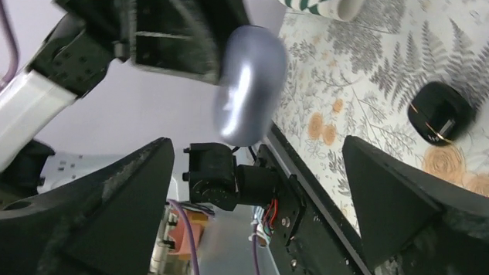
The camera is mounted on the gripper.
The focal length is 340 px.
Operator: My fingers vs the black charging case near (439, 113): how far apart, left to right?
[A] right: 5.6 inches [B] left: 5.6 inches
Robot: A
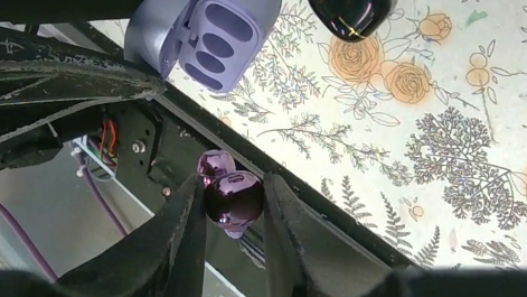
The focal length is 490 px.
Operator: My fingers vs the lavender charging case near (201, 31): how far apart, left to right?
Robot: Left: 0.5 inches.
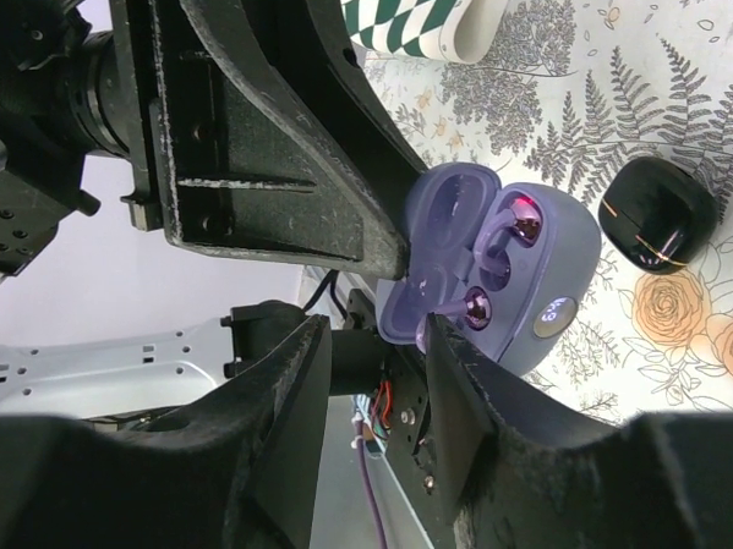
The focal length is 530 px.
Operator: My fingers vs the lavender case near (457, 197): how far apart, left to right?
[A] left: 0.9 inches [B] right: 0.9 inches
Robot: B
